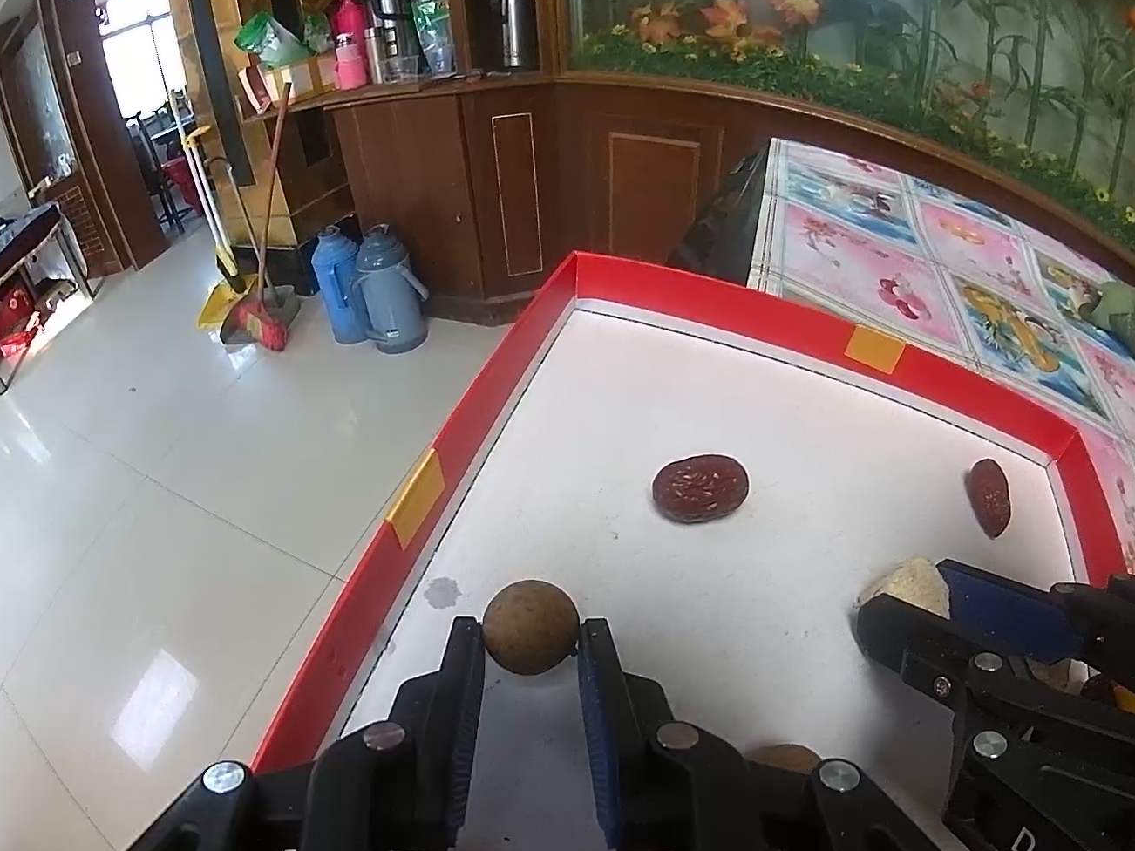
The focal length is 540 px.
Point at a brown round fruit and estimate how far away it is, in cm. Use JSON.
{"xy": [531, 627], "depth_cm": 11.2}
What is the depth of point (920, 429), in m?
0.185
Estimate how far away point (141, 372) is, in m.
1.684
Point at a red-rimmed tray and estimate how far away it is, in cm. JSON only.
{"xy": [797, 311], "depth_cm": 19.2}
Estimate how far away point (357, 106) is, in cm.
111.1
